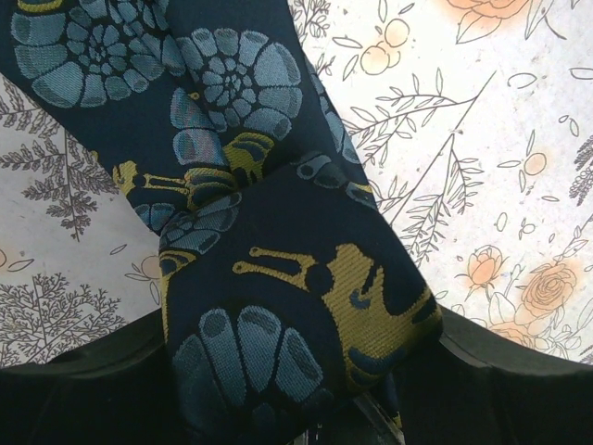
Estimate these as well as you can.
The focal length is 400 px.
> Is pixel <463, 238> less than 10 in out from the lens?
yes
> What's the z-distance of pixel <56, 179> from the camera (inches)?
Maybe 5.2 in.
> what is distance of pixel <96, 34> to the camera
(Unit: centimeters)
The camera is 11.4 cm from pixel <96, 34>.
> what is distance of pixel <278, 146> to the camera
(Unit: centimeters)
Somewhere near 12.7 cm.
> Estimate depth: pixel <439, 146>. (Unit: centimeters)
Around 14.3 cm.
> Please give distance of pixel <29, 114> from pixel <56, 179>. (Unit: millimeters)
21 mm
